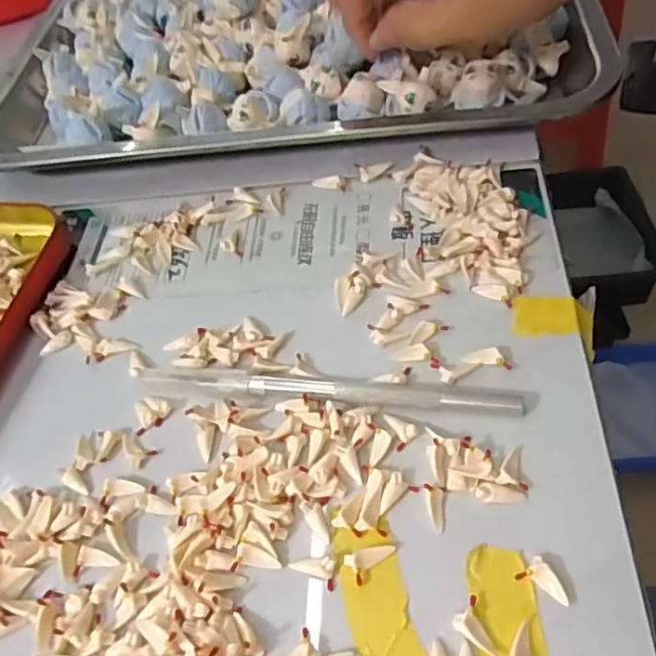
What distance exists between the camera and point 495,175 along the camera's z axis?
0.959 feet

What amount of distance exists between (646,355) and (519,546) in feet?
3.269

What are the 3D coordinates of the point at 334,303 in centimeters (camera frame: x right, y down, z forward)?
(0.3, -0.9, 26.1)

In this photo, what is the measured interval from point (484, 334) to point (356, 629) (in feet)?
0.411

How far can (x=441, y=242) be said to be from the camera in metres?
0.273

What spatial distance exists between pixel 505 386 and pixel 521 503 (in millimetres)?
49

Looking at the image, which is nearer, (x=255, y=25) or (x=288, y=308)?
(x=288, y=308)

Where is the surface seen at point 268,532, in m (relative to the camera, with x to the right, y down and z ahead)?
(-0.020, 0.070, 0.193)

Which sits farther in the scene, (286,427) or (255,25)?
(255,25)

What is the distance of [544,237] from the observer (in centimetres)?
26.8

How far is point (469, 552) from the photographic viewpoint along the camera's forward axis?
180 millimetres

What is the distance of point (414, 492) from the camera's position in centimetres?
19.7

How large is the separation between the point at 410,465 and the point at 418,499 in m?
0.014

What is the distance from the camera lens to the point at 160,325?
0.270 m

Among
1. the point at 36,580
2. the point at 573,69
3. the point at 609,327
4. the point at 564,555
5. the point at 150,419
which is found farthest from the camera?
the point at 609,327

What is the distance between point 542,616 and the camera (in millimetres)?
164

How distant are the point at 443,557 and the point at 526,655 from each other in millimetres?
38

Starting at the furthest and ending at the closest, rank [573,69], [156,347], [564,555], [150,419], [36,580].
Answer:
1. [573,69]
2. [156,347]
3. [150,419]
4. [36,580]
5. [564,555]

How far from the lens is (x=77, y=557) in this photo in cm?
19.9

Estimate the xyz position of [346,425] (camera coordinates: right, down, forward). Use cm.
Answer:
(0.7, 3.7, 21.5)

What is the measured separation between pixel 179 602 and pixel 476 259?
18.1cm

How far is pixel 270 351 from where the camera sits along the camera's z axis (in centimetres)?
24.6
